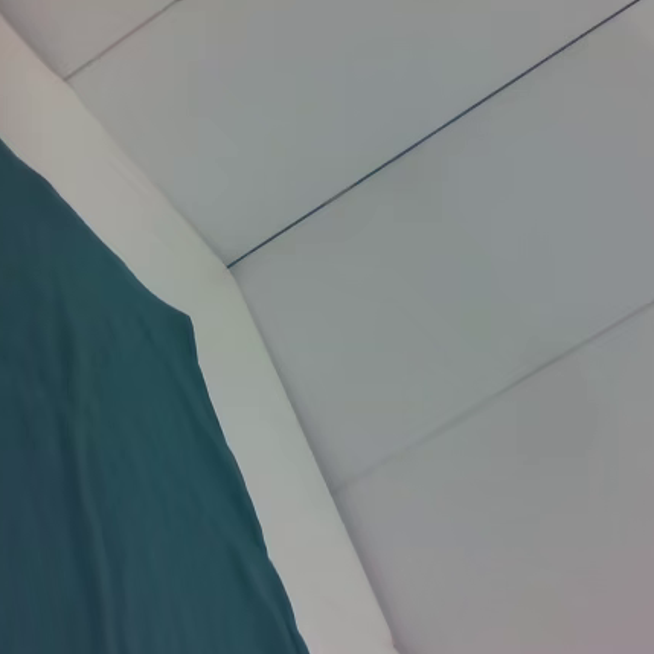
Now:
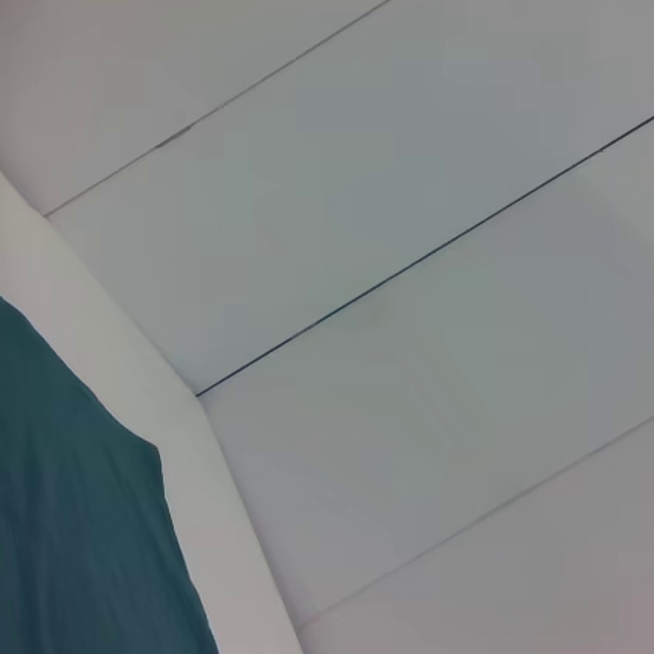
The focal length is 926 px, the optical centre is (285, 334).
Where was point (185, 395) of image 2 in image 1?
[216, 266]
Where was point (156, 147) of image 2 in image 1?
[177, 2]
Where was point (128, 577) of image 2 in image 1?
[165, 440]
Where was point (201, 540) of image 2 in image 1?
[237, 407]
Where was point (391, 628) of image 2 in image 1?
[425, 490]
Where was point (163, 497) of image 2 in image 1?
[197, 364]
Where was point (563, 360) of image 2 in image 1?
[604, 221]
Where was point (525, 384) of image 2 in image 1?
[564, 247]
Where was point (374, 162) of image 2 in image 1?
[407, 13]
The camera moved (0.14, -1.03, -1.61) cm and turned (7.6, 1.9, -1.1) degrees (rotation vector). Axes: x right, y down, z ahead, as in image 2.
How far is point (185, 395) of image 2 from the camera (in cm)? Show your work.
Match in image 1: (216, 266)
Lens distortion: small
Without the rotation = (216, 266) rotated by (-7.6, -1.9, 1.1) degrees = (185, 387)
Parallax in y = 387 − 395 = -8 px, too small to triangulate
Depth by eye ≈ 123.0 cm
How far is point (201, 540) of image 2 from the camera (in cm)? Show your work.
Match in image 1: (237, 407)
Lens distortion: small
Without the rotation = (237, 407) rotated by (-7.6, -1.9, 1.1) degrees = (202, 532)
Parallax in y = 532 − 540 = -8 px, too small to triangulate
Depth by eye ≈ 89.3 cm
